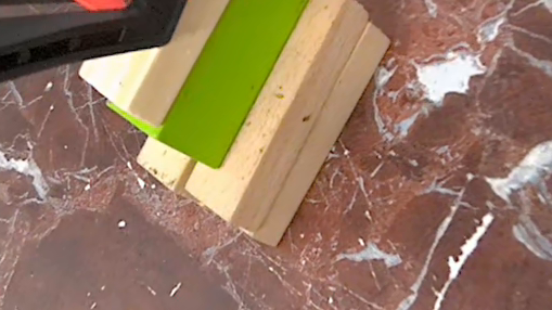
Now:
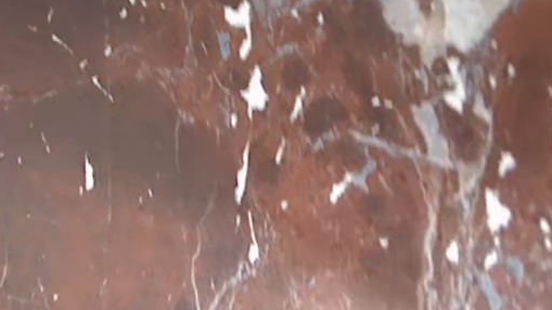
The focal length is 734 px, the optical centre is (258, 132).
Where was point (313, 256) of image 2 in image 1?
out of view
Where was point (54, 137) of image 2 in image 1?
out of view
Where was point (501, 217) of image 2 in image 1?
out of view
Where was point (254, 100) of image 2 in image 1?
out of view
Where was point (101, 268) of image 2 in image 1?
out of view
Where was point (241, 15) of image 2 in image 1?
out of view
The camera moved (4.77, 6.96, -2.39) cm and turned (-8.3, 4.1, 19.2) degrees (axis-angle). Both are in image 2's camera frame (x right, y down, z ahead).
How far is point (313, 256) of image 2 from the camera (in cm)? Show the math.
Match in image 1: out of view, so can't triangulate
Depth ≈ 21.8 cm
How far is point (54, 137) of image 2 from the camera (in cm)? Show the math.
Match in image 1: out of view, so can't triangulate
Depth ≈ 29.3 cm
